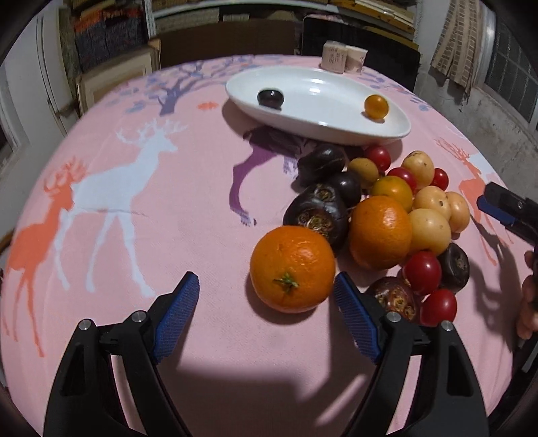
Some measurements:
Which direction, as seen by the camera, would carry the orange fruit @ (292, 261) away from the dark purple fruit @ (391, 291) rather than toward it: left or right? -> left
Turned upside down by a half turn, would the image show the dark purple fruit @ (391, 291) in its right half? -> no
